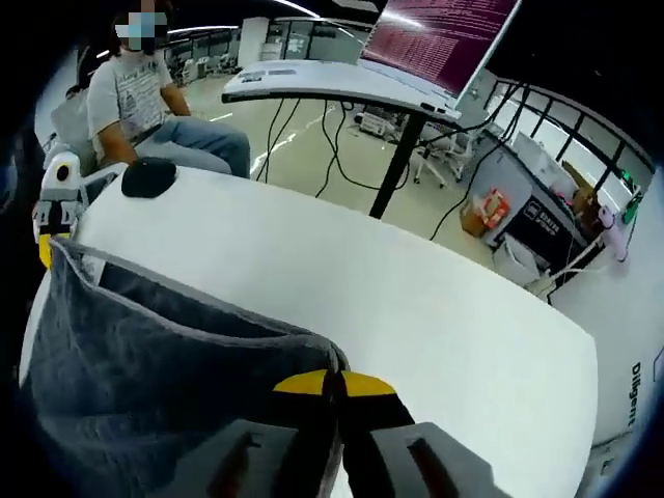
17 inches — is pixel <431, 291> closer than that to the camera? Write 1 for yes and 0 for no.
1

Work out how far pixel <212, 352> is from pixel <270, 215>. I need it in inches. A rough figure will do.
Straight-line distance, pixel <212, 352> to pixel <270, 215>: 6 inches.

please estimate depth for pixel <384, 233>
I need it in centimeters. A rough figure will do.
Pixel <384, 233> has a depth from the camera of 23 centimeters.

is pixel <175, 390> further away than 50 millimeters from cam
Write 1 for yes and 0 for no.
1

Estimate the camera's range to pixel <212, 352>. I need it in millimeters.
The estimated depth of pixel <212, 352> from the camera is 116 millimeters.

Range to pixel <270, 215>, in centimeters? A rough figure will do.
In this image, the depth of pixel <270, 215> is roughly 21 centimeters.

